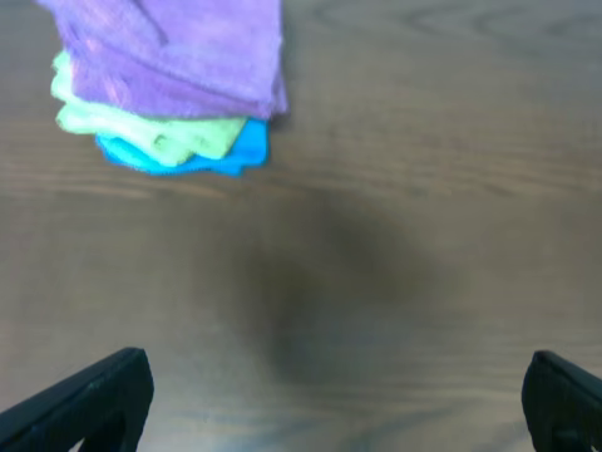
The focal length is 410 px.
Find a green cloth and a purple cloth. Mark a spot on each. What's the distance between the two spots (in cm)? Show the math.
Green cloth: pixel (171, 138), depth ≈ 31.8 cm
Purple cloth: pixel (176, 58), depth ≈ 28.4 cm
Gap in the image plane ≈ 5.2 cm
Depth gap = 31.8 - 28.4 = 3.4 cm
Total distance = √(gap in the image plane² + depth gap²) = √(5.2² + 3.4²) = 6.2 cm
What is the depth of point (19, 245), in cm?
31.0
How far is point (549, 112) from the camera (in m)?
0.450
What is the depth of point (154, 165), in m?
0.333
